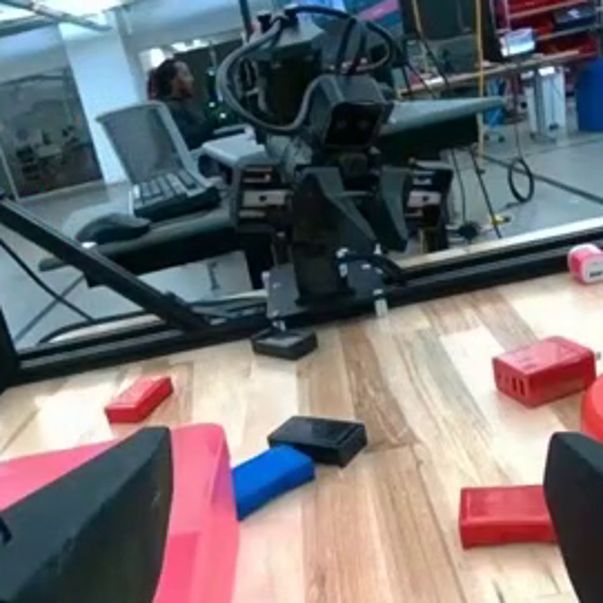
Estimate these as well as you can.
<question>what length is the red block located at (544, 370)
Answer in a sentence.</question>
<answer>The longest measurement of the red block located at (544, 370) is around 0.070 m.</answer>
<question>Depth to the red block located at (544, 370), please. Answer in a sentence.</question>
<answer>The estimated depth of the red block located at (544, 370) from the camera is 0.499 m.</answer>
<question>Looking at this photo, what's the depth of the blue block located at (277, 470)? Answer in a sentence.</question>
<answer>Looking through the camera, the blue block located at (277, 470) is about 0.467 m away.</answer>
